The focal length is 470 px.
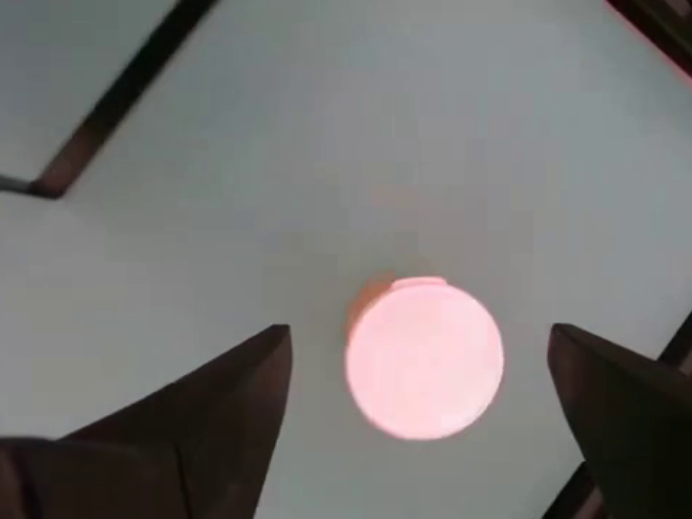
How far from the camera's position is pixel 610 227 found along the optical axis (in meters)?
0.207

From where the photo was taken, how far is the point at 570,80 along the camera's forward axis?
0.202 meters

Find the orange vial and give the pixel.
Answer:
(426,358)

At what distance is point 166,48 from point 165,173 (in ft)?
0.169

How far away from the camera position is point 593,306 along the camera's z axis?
210 mm

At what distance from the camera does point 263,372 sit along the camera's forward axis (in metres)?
0.086

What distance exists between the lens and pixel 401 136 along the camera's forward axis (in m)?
0.203

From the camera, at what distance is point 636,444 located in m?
0.072

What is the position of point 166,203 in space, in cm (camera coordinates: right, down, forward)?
(-7.4, -2.3, 19.8)

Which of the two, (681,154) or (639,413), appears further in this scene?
(681,154)

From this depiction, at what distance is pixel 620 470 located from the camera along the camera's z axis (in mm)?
77

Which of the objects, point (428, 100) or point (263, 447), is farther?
point (428, 100)

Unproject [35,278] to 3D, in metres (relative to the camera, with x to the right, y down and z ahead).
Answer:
(-0.124, 0.008, 0.193)

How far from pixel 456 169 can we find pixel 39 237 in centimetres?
17.4

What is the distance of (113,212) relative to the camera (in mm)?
195

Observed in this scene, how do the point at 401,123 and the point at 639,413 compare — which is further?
the point at 401,123

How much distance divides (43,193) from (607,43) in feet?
0.822

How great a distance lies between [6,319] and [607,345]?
0.703 ft
